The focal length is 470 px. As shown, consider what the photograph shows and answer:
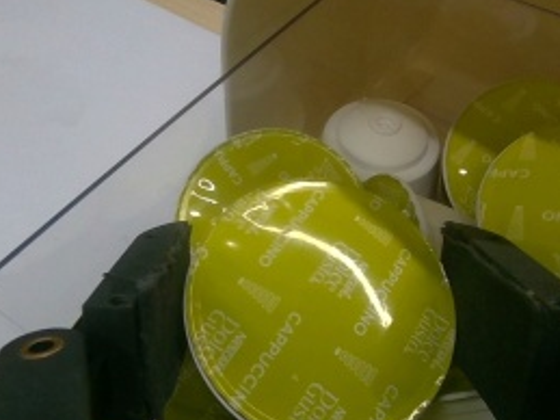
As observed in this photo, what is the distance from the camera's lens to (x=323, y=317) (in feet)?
0.275

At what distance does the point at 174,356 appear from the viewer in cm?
8.2

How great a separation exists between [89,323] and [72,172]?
0.917 feet

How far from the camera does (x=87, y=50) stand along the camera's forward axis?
0.423 m

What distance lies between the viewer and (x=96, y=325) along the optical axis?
0.222 feet

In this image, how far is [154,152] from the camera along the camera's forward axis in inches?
13.45

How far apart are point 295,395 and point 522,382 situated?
3.5 centimetres

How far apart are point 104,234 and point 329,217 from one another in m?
0.227

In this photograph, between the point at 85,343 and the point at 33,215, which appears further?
the point at 33,215

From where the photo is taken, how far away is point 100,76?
0.398 m

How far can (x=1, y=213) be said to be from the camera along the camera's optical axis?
288 millimetres

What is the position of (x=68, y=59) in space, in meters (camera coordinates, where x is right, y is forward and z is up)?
(-0.186, 0.411, 0.132)

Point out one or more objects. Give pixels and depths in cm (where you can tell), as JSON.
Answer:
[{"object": "white capsule", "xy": [381, 141], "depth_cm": 14.6}, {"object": "yellow-green foil-topped coffee capsule", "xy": [316, 317], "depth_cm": 8.4}, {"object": "clear plastic tray", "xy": [83, 232]}]

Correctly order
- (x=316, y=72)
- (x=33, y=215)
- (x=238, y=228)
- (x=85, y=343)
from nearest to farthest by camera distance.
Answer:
(x=85, y=343) < (x=238, y=228) < (x=316, y=72) < (x=33, y=215)

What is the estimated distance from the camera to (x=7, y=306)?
0.246 meters

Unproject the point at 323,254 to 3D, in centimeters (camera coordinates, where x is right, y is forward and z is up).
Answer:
(0.8, 8.9, -0.8)

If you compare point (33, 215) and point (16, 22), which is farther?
point (16, 22)

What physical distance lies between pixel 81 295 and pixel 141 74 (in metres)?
0.223
